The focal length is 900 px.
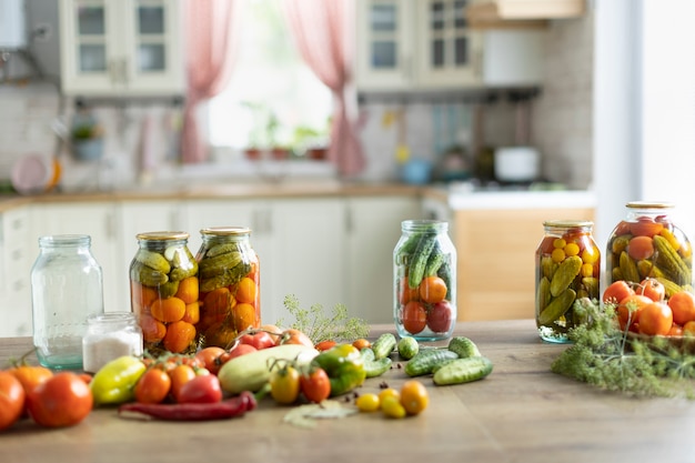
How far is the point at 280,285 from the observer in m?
5.25

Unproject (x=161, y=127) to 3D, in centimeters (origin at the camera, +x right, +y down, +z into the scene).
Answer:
(-121, -68, 584)

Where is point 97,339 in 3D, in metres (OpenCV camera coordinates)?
(-0.45, 0.19, 1.62)

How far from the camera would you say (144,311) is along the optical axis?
1719 mm

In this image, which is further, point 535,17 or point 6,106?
point 6,106

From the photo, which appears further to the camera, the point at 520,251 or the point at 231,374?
the point at 520,251

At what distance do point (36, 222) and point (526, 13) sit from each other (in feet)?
9.62

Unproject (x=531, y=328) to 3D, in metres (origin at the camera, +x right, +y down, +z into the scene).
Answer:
(0.43, 0.23, 2.09)

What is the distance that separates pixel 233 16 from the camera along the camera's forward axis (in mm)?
5734

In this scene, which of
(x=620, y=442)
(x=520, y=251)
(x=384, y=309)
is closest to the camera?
(x=620, y=442)

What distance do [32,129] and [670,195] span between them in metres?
3.86

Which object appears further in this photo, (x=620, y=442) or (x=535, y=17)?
(x=535, y=17)

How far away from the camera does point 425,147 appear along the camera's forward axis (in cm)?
597

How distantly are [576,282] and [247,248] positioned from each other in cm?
69

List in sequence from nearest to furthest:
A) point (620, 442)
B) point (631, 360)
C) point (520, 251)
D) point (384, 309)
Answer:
point (620, 442) < point (631, 360) < point (520, 251) < point (384, 309)

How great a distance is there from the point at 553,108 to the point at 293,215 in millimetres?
1645

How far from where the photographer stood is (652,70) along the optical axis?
14.2ft

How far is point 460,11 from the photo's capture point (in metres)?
5.41

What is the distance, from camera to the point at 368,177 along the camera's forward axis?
5.97 metres

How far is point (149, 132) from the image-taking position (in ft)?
18.9

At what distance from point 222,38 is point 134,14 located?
1.90ft

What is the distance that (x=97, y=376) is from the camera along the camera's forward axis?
1.49 metres

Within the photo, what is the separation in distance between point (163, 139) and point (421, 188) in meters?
1.77
